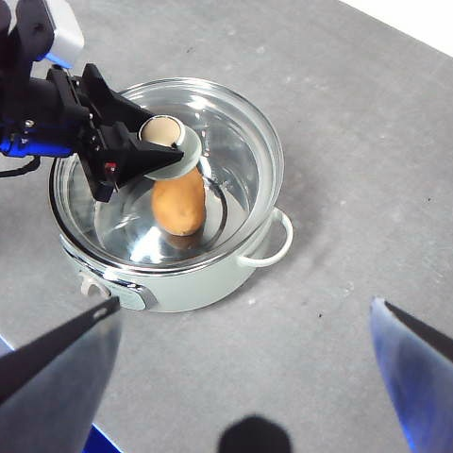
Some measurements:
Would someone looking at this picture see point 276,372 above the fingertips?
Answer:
no
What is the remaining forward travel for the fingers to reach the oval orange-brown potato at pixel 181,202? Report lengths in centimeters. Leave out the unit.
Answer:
34
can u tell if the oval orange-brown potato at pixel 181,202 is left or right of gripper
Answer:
left
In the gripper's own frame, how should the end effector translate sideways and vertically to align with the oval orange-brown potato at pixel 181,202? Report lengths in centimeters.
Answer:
7 to the left and 8 down
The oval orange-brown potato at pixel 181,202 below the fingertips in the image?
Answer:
no
